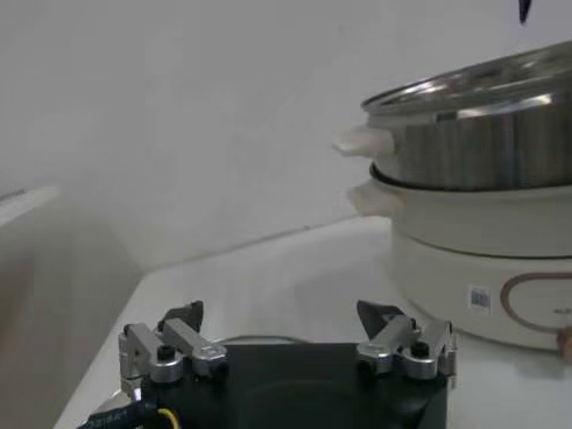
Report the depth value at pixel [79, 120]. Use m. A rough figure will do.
approximately 0.63 m
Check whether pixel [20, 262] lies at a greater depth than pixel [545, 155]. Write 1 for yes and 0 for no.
1
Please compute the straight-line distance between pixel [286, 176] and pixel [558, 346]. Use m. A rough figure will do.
approximately 0.48 m
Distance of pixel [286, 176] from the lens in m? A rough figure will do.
approximately 0.70 m
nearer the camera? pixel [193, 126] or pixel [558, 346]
pixel [558, 346]
